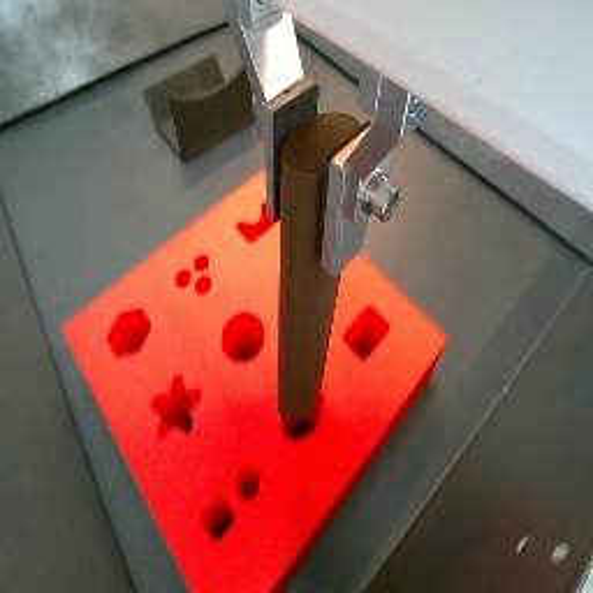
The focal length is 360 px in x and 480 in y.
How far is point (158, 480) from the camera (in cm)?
24.6
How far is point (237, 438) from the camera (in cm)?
25.9
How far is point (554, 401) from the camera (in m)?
0.245
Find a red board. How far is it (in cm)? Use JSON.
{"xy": [177, 357], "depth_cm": 29.0}
